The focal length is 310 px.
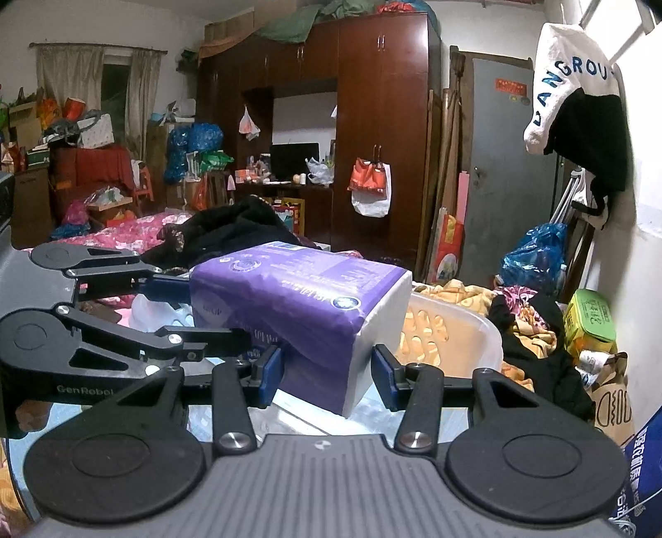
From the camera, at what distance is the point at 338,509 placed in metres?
0.04

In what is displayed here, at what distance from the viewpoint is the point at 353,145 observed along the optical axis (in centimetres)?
237.4

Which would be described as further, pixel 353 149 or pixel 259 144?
pixel 259 144

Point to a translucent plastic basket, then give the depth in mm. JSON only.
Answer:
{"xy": [476, 327], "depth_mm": 245}

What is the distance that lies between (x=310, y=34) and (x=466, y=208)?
2093 mm

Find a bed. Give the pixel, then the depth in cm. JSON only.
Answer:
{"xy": [124, 232], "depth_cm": 170.5}

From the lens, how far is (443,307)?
0.27 m

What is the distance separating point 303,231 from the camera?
2836 mm

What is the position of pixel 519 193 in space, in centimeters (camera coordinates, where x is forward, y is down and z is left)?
(209.9, -67.9, -154.9)

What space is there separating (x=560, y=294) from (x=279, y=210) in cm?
239.6

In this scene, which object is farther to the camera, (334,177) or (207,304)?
(334,177)

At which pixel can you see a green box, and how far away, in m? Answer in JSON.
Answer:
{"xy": [590, 319], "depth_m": 0.756}

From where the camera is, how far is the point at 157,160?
3.01m

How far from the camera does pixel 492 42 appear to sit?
6.206 feet

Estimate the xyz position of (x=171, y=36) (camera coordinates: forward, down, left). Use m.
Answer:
(2.666, -3.073, 2.003)

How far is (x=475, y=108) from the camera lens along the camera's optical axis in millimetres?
2041

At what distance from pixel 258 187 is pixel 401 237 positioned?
1.52 metres

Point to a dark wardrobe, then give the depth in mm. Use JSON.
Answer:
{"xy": [372, 124], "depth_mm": 2235}

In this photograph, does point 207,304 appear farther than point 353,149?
No

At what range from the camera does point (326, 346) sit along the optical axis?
137 mm

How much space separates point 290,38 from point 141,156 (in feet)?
7.03
